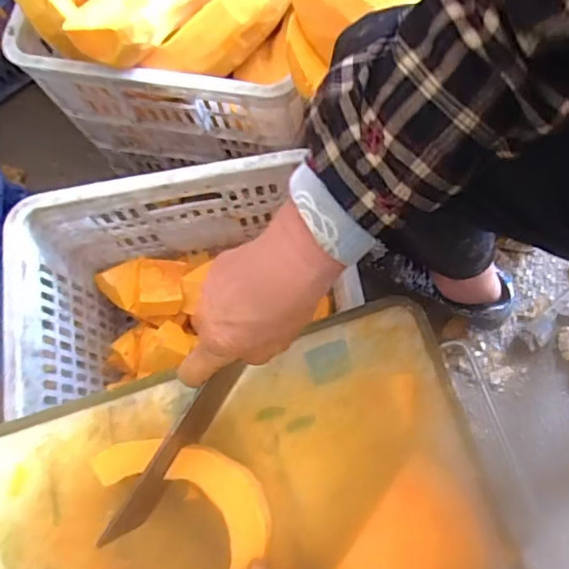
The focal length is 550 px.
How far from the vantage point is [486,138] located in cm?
32.3

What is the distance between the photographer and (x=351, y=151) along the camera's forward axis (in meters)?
0.333

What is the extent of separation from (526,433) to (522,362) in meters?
0.098

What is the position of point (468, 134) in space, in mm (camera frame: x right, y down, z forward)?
(112, -91, 317)

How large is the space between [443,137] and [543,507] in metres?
0.621

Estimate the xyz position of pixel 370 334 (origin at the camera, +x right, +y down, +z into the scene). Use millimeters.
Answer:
(83, 47, 518)

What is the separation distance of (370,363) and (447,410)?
8.1 cm

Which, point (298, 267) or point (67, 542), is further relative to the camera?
point (67, 542)

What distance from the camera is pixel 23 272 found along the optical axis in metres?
0.621

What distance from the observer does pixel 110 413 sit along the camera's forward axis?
52.6 centimetres

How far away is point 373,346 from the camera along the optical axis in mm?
513

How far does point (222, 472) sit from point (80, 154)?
0.826m

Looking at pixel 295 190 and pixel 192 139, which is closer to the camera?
pixel 295 190

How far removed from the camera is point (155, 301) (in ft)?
2.393

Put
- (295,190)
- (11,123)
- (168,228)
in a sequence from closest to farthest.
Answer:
(295,190)
(168,228)
(11,123)

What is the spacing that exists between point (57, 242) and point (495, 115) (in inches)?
21.39

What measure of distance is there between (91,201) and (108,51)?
0.558 ft

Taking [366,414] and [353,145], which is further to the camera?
[366,414]

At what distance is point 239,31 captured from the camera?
0.646 m

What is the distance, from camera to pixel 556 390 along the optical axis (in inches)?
29.57

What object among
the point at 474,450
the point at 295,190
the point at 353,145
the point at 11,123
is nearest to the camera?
the point at 353,145

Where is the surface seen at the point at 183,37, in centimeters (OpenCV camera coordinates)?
(-11.2, -28.1, 62.3)

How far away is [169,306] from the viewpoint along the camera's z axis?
2.434ft
